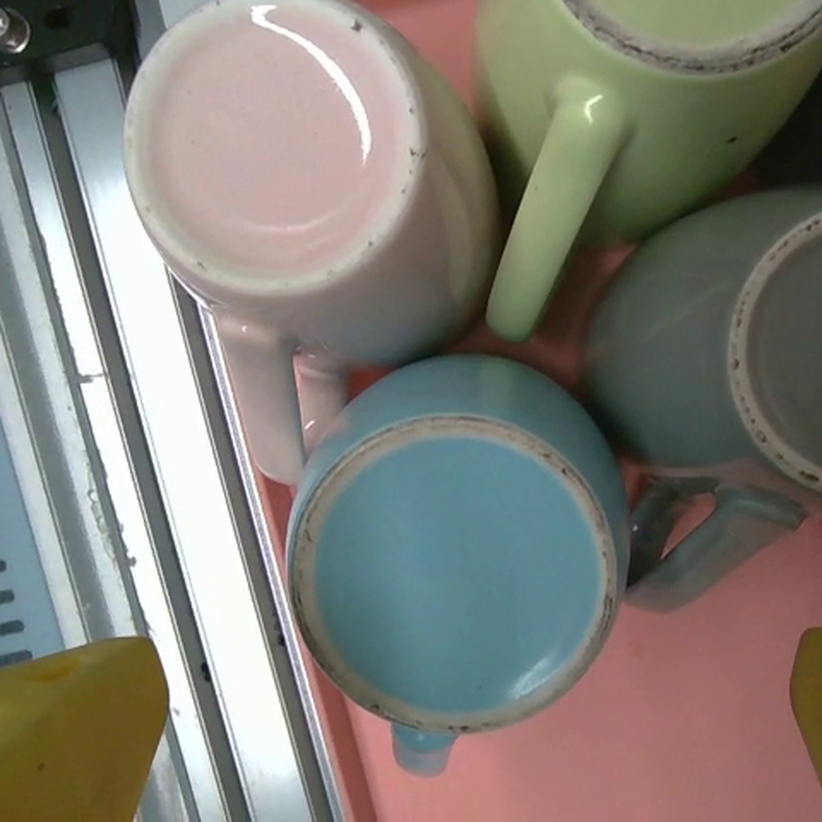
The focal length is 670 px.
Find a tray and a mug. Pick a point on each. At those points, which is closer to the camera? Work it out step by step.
Tray: pixel (677, 732), depth ≈ 22.1 cm
Mug: pixel (312, 175), depth ≈ 11.5 cm
Depths: 11.5 < 22.1
Closer: mug
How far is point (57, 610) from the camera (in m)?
0.229
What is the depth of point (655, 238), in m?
0.161
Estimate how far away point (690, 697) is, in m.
0.220
